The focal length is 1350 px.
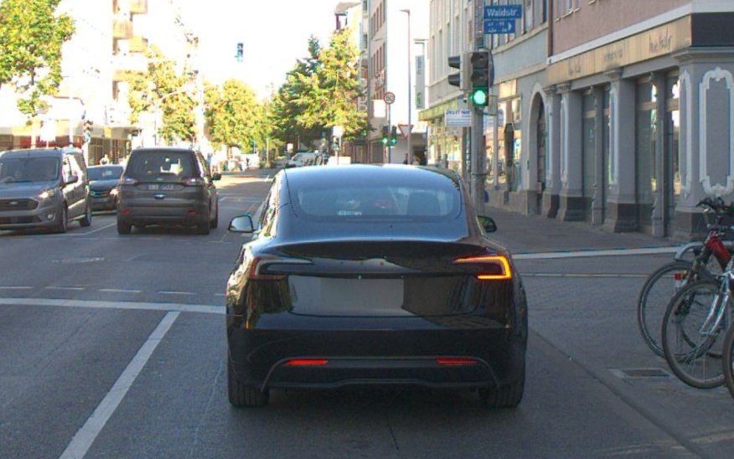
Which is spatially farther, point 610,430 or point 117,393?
point 117,393

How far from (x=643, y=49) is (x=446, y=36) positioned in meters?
32.9

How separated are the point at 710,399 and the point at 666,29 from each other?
651 inches

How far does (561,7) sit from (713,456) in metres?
27.8

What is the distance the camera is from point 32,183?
2890 cm

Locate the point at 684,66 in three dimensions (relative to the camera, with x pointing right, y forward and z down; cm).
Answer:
(547, 2324, -268)

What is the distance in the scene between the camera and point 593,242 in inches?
966

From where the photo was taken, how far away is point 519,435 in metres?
7.64

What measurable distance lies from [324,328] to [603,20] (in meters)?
23.2

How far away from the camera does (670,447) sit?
7.52 m

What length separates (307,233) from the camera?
7395 millimetres

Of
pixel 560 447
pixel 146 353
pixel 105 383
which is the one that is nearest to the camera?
pixel 560 447

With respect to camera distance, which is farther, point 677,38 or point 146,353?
point 677,38

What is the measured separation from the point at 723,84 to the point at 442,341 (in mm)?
16363

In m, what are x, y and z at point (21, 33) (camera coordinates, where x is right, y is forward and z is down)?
(-10.13, 39.21, -5.48)

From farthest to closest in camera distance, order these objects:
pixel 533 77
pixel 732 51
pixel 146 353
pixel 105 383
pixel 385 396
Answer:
1. pixel 533 77
2. pixel 732 51
3. pixel 146 353
4. pixel 105 383
5. pixel 385 396

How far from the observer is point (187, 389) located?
9058 mm

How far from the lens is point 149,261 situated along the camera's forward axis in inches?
773

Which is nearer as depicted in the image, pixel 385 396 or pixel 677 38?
pixel 385 396

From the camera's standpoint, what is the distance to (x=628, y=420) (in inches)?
320

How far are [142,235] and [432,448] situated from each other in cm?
1913

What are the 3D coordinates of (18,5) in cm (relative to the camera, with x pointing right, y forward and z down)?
(-1023, 3930, -628)

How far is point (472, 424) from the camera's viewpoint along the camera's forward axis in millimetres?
7719
